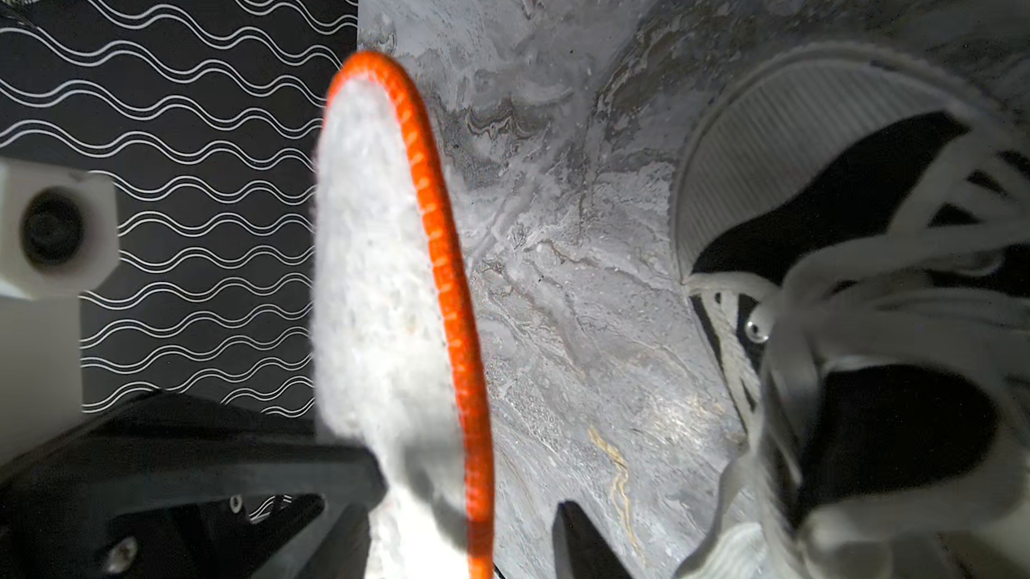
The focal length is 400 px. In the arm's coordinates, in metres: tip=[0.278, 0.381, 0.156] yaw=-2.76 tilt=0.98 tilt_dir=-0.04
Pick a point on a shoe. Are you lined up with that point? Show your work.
Shoe: at (859, 185)
Where the gripper would land, going straight down: (721, 400)
Offset right in the image ≈ 0.046 m
Offset up in the image ≈ 0.079 m
Image right, in the arm's axes = (cos(yaw), sin(yaw)) = (cos(-2.76), sin(-2.76)) = (-0.928, -0.372)
Image up, in the arm's axes = (-sin(yaw), cos(yaw)) = (0.372, -0.928)
Move = offset right × image right + offset up × image up = 0.046 × (-0.928, -0.372) + 0.079 × (0.372, -0.928) = (-0.013, -0.090) m
New position = tip + move = (0.278, 0.381) + (-0.013, -0.090) = (0.265, 0.291) m
Distance to move = √((-0.013)² + (-0.090)²) = 0.091 m
Lined up (within 0.02 m)? 0.091 ≥ 0.02, so no
